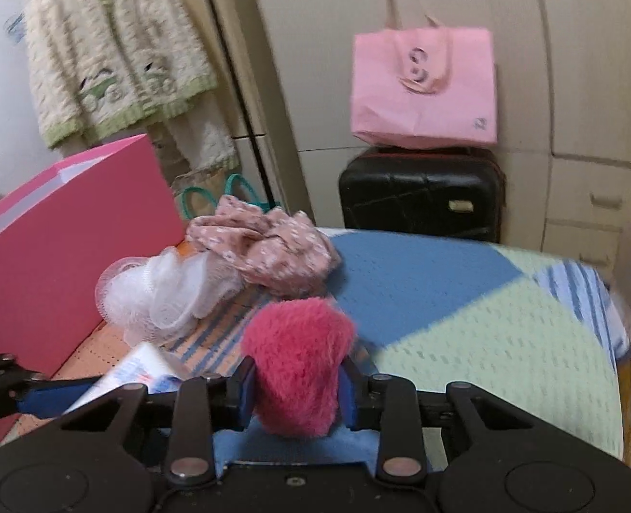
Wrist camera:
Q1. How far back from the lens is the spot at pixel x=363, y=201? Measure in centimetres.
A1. 77.9 centimetres

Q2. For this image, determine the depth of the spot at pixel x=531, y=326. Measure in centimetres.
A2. 17.4 centimetres

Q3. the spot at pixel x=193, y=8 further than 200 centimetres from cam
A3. nope

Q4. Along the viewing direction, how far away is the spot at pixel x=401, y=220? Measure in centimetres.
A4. 75.7 centimetres

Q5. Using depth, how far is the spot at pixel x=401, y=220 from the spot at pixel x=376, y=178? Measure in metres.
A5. 0.105 metres

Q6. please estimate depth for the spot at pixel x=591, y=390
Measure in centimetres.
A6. 13.1 centimetres

